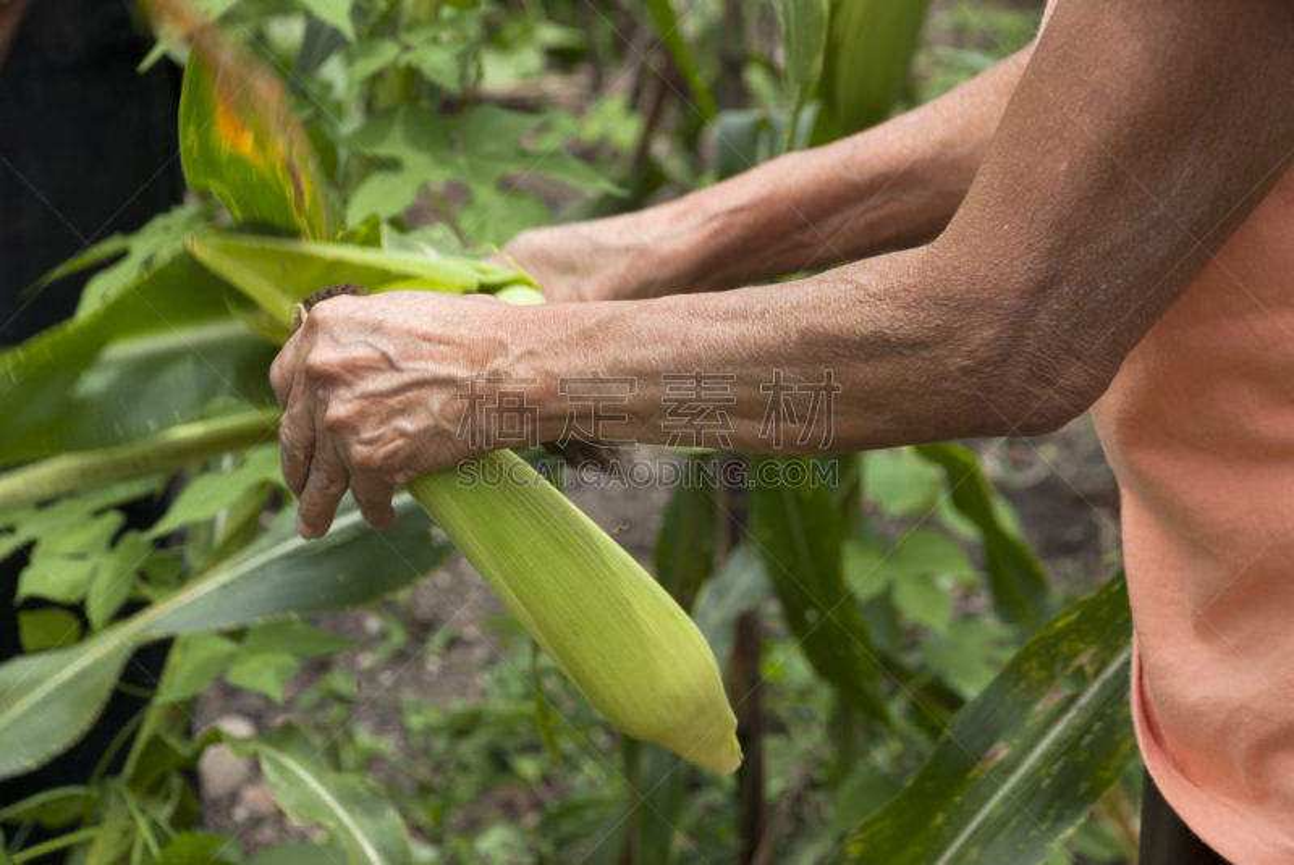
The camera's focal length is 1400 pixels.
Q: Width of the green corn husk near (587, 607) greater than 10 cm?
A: No
